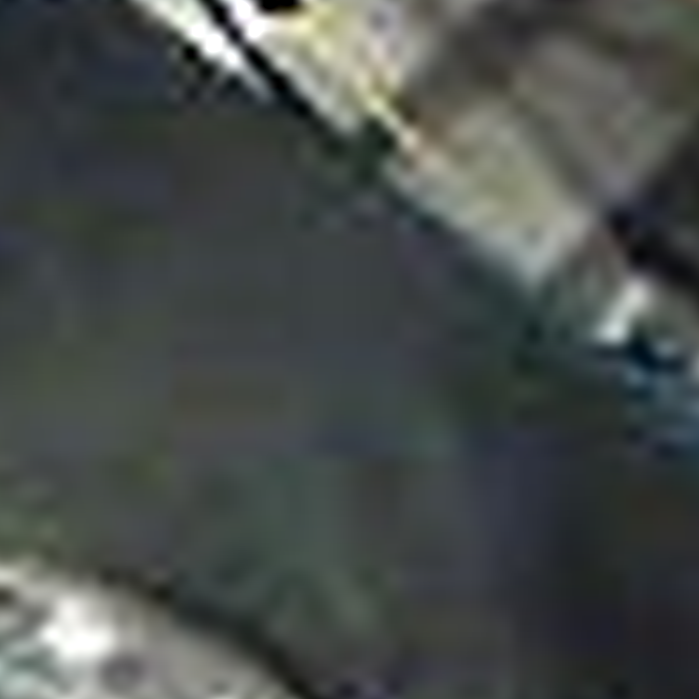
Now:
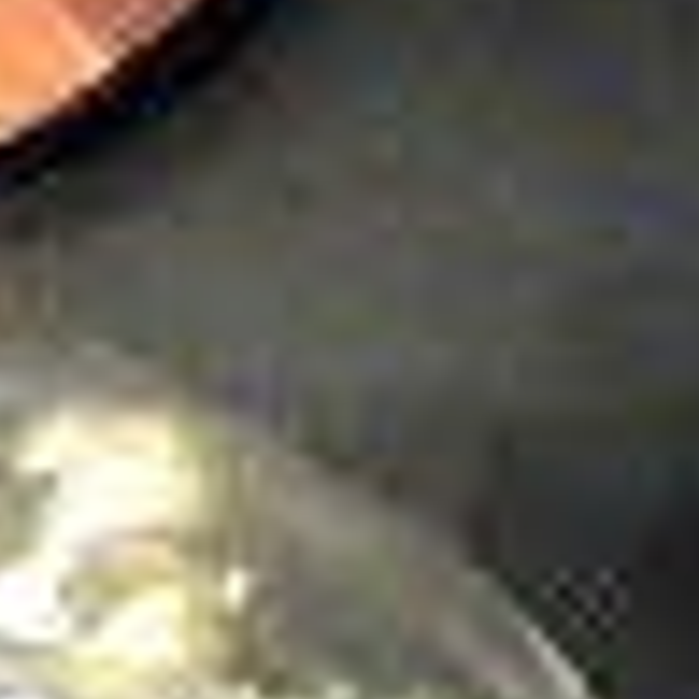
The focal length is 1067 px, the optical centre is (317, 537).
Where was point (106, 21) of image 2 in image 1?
out of view
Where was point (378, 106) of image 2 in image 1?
[4, 386]
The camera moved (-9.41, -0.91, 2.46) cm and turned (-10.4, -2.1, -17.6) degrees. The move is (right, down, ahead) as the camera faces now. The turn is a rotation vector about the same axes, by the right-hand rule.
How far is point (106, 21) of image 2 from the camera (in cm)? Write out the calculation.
In image 1: out of view, so can't triangulate
Estimated depth ≈ 39.3 cm
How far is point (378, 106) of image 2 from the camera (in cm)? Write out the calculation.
In image 1: (4, 386)
Lens distortion: too large to triangulate
Estimated depth ≈ 36.3 cm
